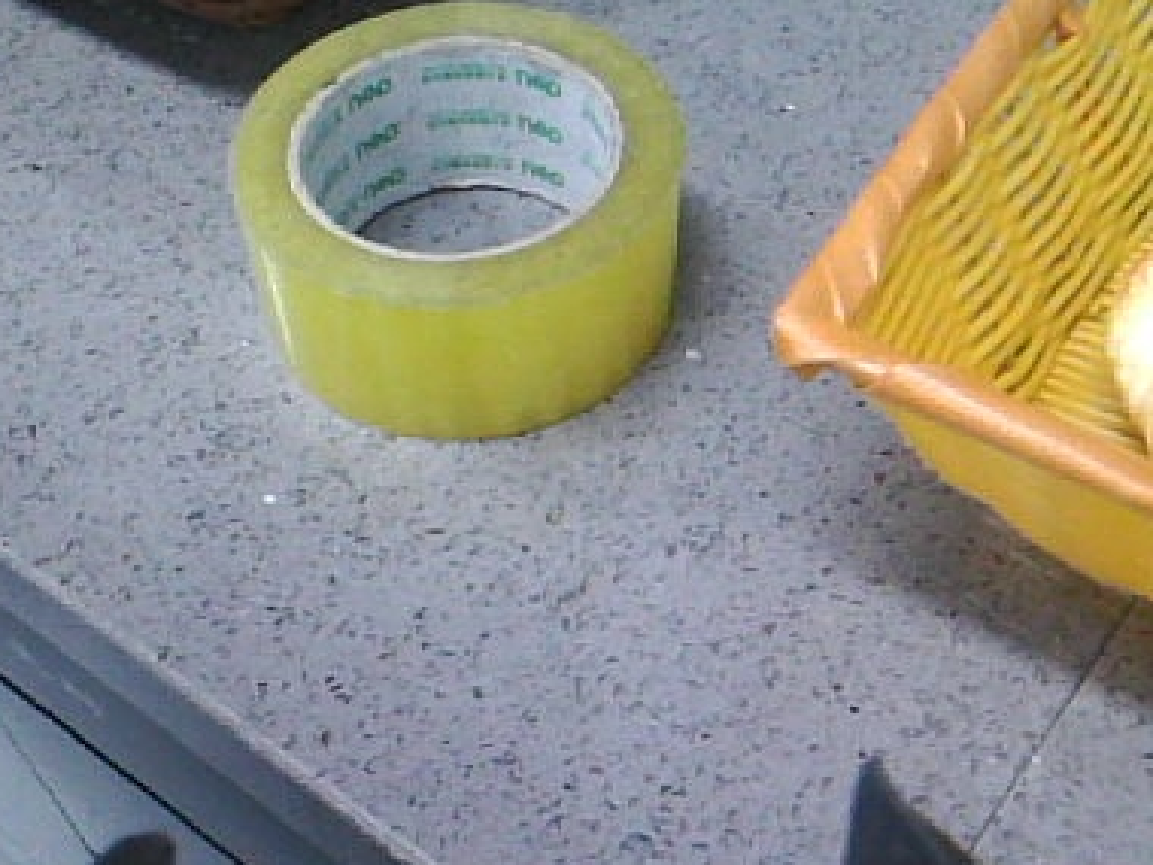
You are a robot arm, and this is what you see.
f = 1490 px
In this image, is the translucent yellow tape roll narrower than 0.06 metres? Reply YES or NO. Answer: NO.
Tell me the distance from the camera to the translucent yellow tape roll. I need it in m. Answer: 0.398 metres from the camera.
